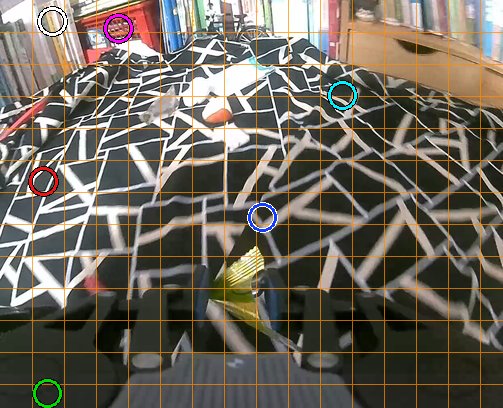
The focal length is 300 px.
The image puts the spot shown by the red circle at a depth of thirty-six centimetres.
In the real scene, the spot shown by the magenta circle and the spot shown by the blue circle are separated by fifty-seven centimetres, point to point.
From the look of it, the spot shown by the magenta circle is fifty-four centimetres from the camera.
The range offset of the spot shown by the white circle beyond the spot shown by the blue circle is nineteen centimetres.
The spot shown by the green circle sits four centimetres from the camera.
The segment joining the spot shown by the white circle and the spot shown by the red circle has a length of forty-two centimetres.
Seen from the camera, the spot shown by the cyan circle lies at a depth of forty-three centimetres.
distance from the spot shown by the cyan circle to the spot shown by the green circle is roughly forty-seven centimetres
